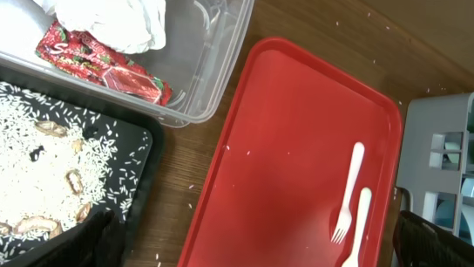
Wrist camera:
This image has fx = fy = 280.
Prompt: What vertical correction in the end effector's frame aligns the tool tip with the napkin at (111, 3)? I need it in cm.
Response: 5.8 cm up

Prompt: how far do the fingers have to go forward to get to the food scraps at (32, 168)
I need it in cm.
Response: 15.9 cm

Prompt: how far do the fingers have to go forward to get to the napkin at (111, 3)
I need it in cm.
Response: 23.7 cm

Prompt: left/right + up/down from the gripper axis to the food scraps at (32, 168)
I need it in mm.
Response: 224 mm to the left, 88 mm down

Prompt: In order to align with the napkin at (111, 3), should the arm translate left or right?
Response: Left

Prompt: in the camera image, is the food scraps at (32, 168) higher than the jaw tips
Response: Yes

